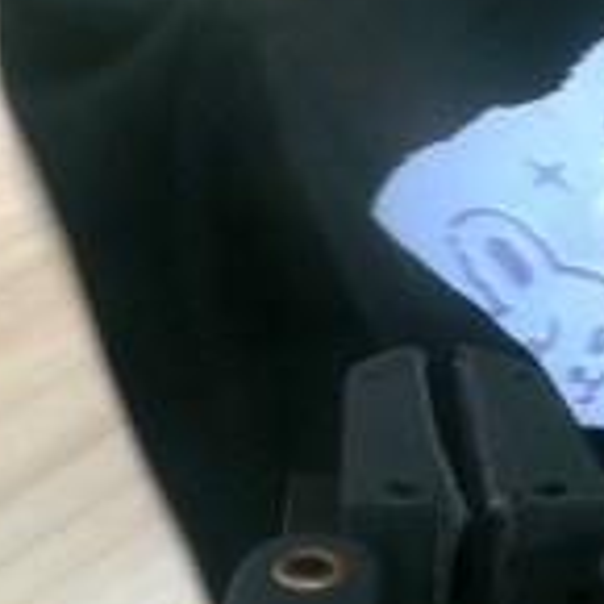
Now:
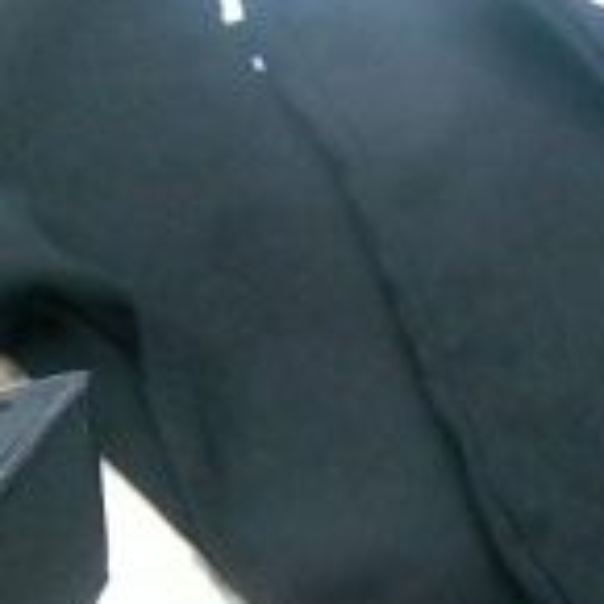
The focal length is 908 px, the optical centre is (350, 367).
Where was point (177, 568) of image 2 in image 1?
out of view
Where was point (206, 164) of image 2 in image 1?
out of view
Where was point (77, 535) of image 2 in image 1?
on the gripper
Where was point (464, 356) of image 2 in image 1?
out of view
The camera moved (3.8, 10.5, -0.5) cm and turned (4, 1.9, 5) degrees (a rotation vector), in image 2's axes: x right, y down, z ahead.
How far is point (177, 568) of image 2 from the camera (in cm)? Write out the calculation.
Match in image 1: out of view, so can't triangulate
Depth by eye ≈ 12.3 cm
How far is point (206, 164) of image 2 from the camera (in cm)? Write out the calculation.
Match in image 1: out of view, so can't triangulate
Depth by eye ≈ 16.3 cm
